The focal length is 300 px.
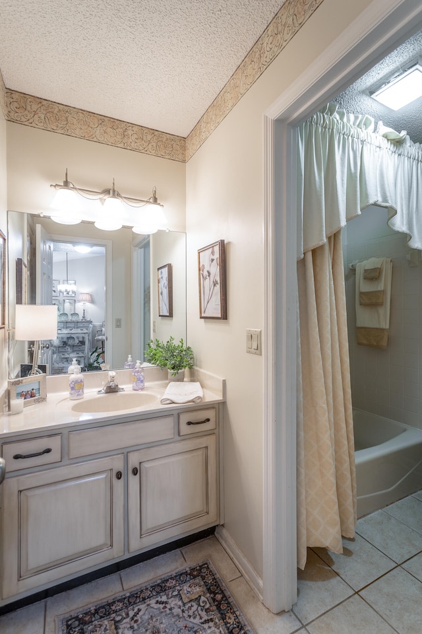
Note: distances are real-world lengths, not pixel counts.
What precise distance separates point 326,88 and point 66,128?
4.99 ft

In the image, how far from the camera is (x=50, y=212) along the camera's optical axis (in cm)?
182

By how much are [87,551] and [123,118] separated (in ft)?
8.02

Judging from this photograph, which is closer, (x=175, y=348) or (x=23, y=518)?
(x=23, y=518)

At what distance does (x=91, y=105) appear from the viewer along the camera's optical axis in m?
1.82

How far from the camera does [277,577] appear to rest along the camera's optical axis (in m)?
1.31

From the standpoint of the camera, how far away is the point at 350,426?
1.67 m

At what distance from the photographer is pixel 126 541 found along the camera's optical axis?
1506mm

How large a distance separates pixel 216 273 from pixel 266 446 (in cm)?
95

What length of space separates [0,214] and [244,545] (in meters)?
2.12

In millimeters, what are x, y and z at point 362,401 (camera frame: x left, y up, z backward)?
(-1388, -777, -2777)

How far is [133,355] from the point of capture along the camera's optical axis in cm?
208

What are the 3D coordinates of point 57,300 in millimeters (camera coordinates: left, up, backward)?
(934, 98, -1836)

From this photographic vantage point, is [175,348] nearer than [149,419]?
No

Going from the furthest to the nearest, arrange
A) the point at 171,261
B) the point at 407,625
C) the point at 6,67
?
the point at 171,261 > the point at 6,67 > the point at 407,625

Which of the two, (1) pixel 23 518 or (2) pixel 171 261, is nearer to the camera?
(1) pixel 23 518

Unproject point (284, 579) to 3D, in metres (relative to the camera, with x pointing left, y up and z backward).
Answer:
(-0.32, -1.14, -1.32)

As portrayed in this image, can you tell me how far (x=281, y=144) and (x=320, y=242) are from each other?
1.50 ft

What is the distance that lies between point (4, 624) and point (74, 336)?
1.33 meters

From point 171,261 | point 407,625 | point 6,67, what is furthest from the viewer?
point 171,261

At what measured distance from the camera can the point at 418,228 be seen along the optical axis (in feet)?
6.10

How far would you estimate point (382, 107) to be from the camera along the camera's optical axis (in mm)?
1737

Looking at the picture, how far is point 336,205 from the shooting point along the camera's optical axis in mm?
1468
